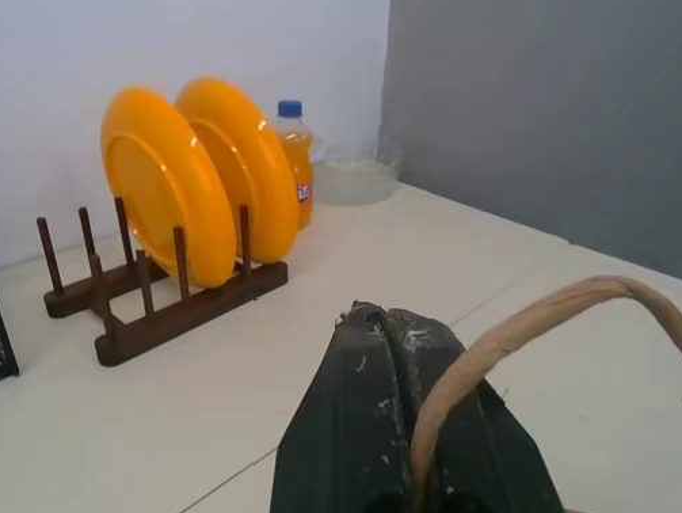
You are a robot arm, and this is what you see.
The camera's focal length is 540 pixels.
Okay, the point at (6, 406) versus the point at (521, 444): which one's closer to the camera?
The point at (521, 444).
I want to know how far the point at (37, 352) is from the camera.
43.6 centimetres.
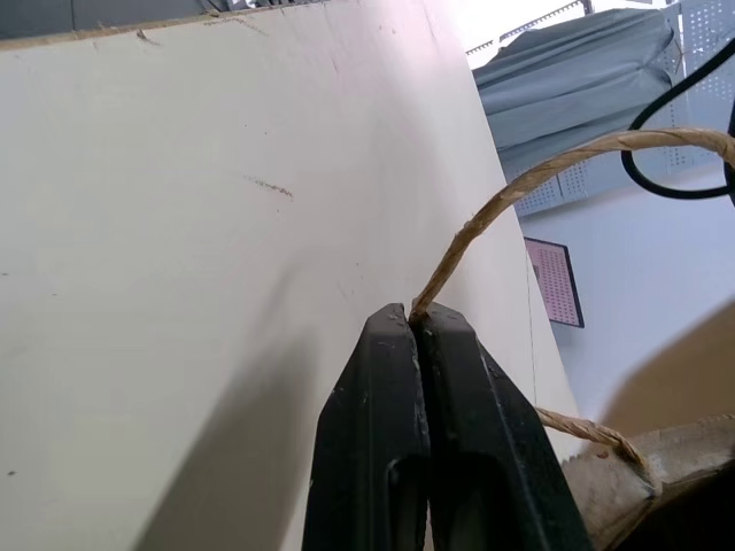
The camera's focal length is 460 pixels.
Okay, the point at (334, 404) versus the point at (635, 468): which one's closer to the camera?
The point at (334, 404).
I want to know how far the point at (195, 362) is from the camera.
8.7 centimetres.
